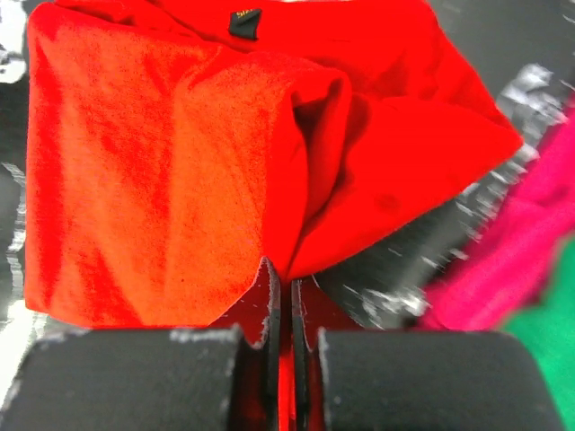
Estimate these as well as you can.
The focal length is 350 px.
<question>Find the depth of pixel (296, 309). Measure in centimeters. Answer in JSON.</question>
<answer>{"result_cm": 9.1}</answer>
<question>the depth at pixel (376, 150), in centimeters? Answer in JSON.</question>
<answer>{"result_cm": 15.0}</answer>
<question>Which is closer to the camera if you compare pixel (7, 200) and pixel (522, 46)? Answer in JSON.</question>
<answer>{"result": "pixel (522, 46)"}</answer>
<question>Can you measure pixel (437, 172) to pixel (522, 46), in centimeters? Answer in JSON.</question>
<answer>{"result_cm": 10.5}</answer>
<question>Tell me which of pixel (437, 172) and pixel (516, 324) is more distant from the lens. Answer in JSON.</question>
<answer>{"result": "pixel (516, 324)"}</answer>
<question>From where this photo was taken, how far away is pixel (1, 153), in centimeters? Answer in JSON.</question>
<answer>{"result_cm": 24.3}</answer>
